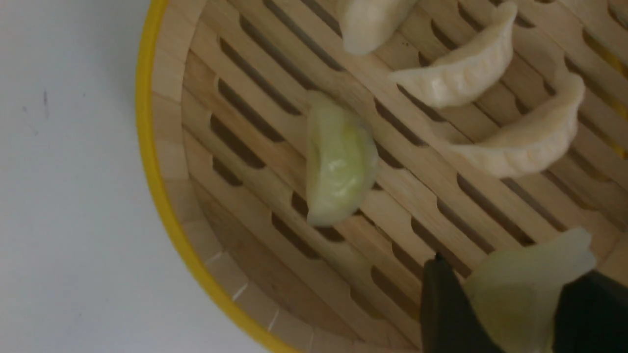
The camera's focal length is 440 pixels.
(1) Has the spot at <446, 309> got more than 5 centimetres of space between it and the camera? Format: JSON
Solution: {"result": true}
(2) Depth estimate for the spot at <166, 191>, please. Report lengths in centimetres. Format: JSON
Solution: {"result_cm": 17.9}
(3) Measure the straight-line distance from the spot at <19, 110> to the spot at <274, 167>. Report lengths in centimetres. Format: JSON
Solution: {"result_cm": 15.9}
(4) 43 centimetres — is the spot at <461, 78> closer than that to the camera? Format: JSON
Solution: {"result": true}
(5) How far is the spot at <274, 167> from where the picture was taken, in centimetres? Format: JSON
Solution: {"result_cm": 21.0}
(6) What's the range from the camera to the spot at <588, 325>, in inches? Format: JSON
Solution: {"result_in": 3.4}
